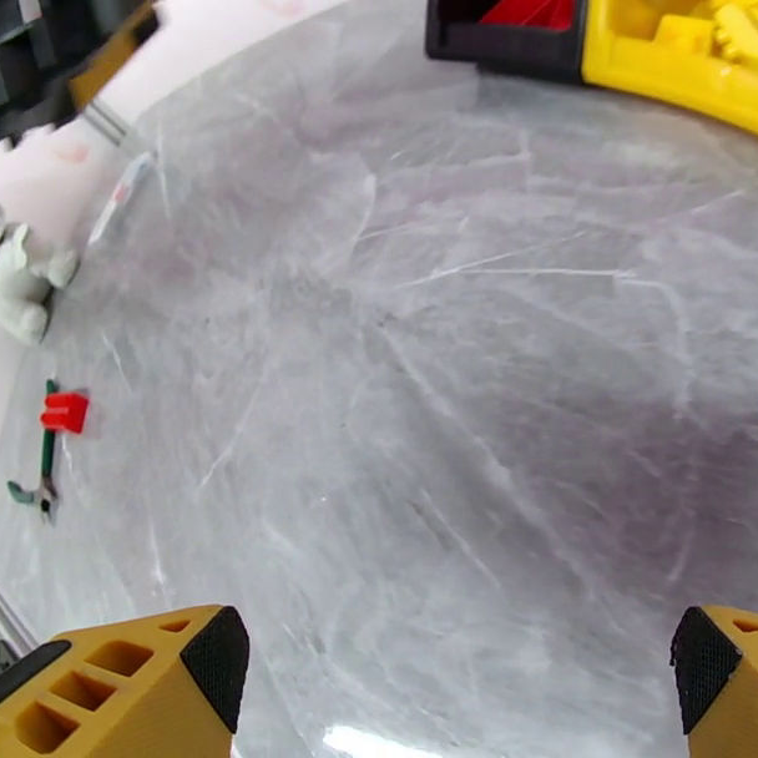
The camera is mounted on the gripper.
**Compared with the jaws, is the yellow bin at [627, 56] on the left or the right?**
Right

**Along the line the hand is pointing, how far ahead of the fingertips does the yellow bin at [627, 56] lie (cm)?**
Approx. 20.1 cm

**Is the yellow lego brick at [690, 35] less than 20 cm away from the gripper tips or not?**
No

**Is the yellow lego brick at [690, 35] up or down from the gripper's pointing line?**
Up

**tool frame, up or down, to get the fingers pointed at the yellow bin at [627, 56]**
Up

